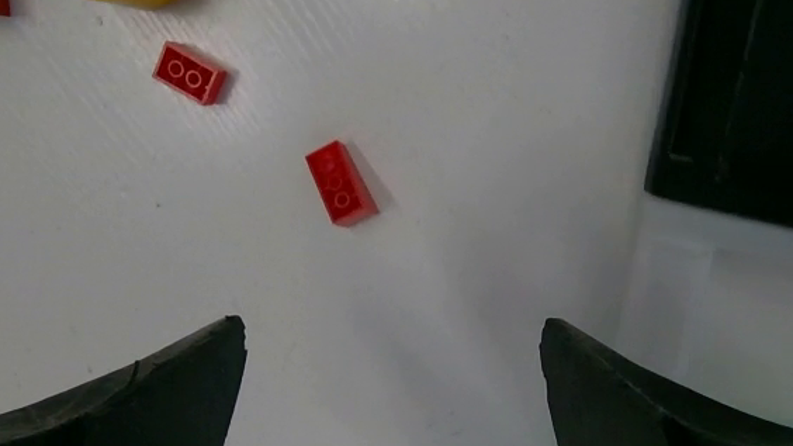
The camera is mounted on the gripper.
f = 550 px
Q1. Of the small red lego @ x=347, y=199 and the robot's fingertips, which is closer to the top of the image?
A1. The small red lego @ x=347, y=199

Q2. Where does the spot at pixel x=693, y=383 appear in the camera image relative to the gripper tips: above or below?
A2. Below

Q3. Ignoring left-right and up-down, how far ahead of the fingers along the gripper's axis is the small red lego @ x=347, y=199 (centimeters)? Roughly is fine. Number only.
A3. 8

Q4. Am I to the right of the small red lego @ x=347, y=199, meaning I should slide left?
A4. Yes

